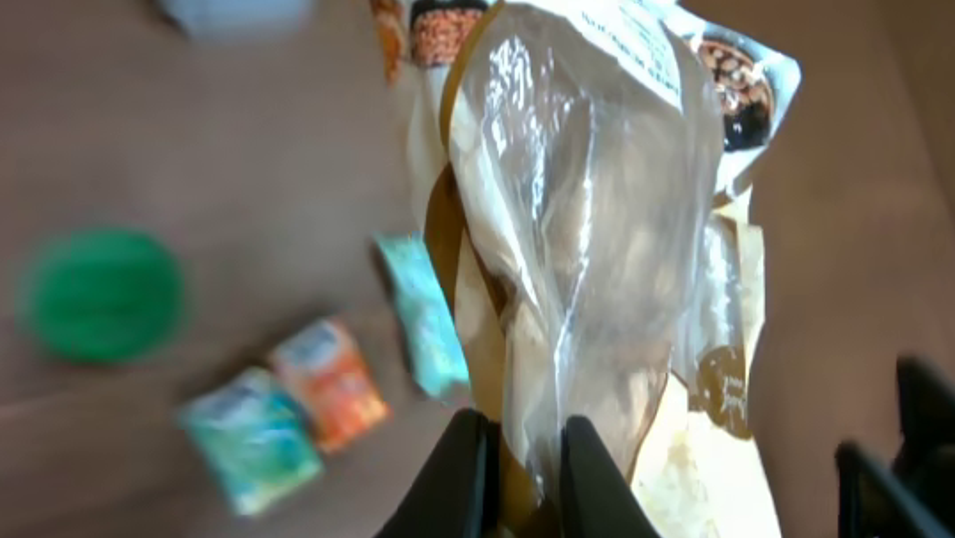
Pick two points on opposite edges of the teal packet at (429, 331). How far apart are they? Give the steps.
True span ≈ 11.5 cm
Endpoints: (404, 237), (446, 393)
Apparent span = √((446 - 404)² + (393 - 237)²) = 162 px
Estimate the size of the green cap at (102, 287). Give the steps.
True span ≈ 6.3 cm
Endpoints: (102, 229), (102, 363)
Apparent span = 363 - 229 = 134 px
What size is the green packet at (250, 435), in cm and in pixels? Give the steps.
True span ≈ 7.5 cm
Endpoints: (222, 387), (286, 494)
Apparent span = √((286 - 222)² + (494 - 387)²) = 125 px
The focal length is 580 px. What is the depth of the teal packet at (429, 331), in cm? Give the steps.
Distance = focal length × true span / apparent span = 580 × 11.5 / 162 = 41.2 cm
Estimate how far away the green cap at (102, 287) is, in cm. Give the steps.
Distance = focal length × true span / apparent span = 580 × 6.3 / 134 = 27.3 cm
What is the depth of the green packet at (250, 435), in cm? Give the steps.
Distance = focal length × true span / apparent span = 580 × 7.5 / 125 = 34.8 cm
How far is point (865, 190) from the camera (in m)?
0.745
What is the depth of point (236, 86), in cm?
39.5
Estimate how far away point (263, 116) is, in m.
0.400
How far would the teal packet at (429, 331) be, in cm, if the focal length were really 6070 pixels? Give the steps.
Distance = focal length × true span / apparent span = 6070 × 11.5 / 162 = 430.9 cm
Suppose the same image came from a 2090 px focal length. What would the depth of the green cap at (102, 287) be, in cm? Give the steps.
Distance = focal length × true span / apparent span = 2090 × 6.3 / 134 = 98.3 cm
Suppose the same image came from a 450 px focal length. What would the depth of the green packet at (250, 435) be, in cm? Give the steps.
Distance = focal length × true span / apparent span = 450 × 7.5 / 125 = 27.0 cm
